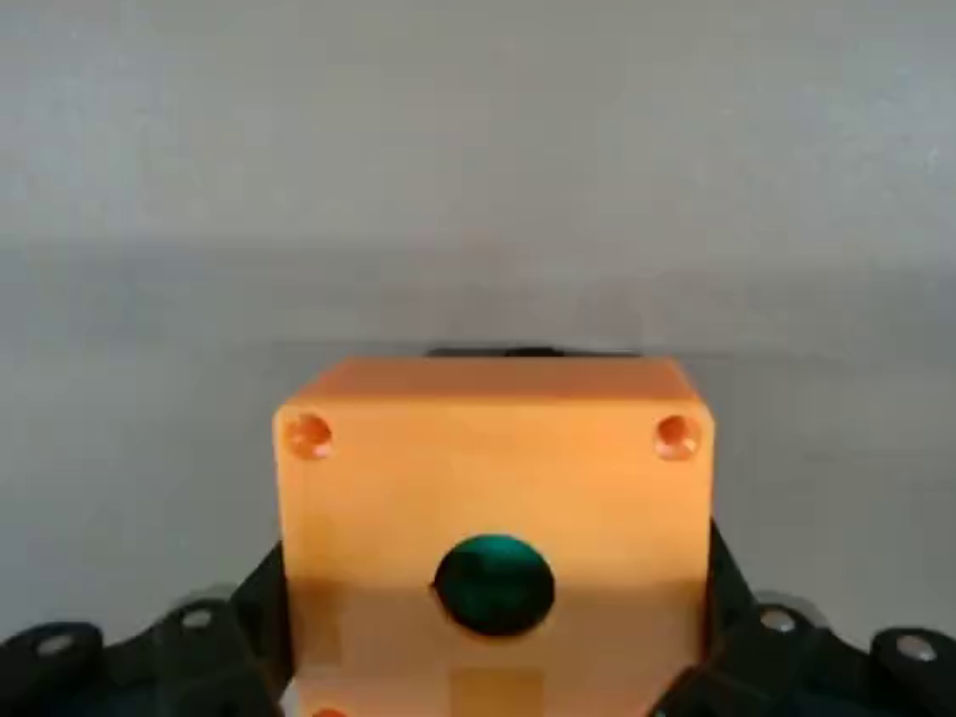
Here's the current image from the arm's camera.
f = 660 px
> What distance separates the orange box from the camera? [meters] Return JSON.
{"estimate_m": 0.115}
> Give me the depth of the green button. [meters] Return JSON.
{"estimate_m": 0.121}
> From this photo, how wide is the green button? [meters] Return JSON.
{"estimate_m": 0.021}
